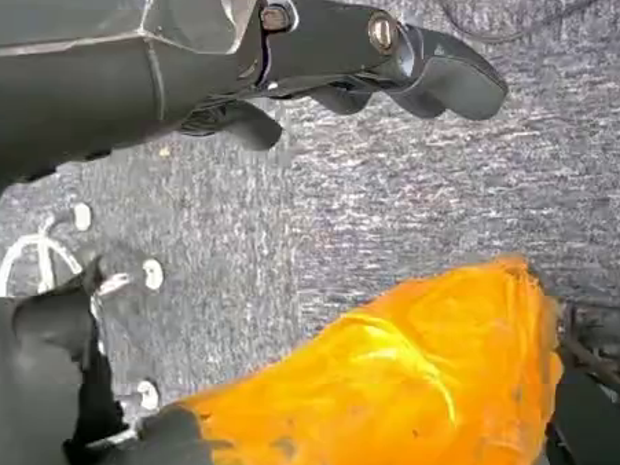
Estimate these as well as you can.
**Question:** Camera-wise, the point at 415,222 or the point at 143,273, which is closer?
**Answer:** The point at 415,222.

**Question:** How far from the camera would you say the point at 98,223 is?
**Answer:** About 919mm.

**Question:** Estimate depth: the point at 238,171.
**Answer:** About 755mm.

**Question:** What's the depth to the point at 474,240?
**Answer:** About 583mm.

**Question:** If you measured straight from the point at 143,273 to the point at 415,222 with a ruler, what would you get?
**Answer:** About 436mm.

**Question:** Calculate the distance from the point at 238,171 to the point at 415,125.
**Answer:** About 246mm.

**Question:** From the camera's point of view, which is nearer: the point at 415,125 or the point at 194,262?
**Answer:** The point at 415,125.

